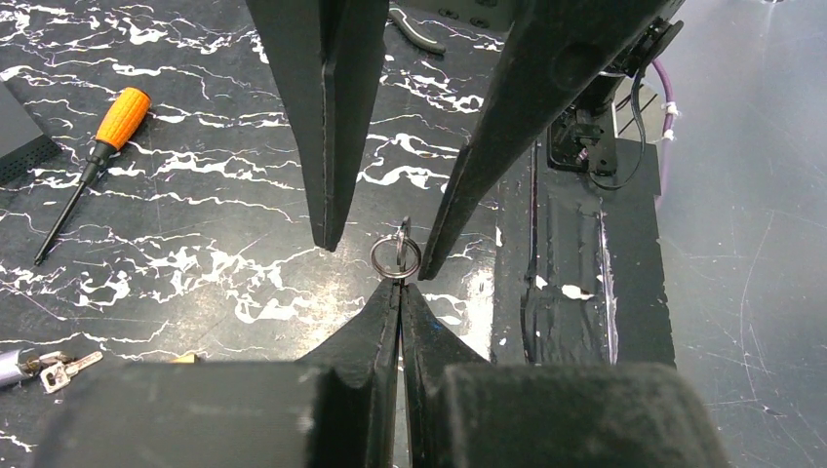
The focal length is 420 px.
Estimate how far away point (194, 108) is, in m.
0.44
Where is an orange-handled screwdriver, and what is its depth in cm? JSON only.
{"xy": [128, 111], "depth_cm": 40.3}
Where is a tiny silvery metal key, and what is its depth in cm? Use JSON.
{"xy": [56, 375], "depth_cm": 31.6}
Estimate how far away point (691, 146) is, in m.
0.45
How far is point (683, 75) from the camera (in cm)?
49.6
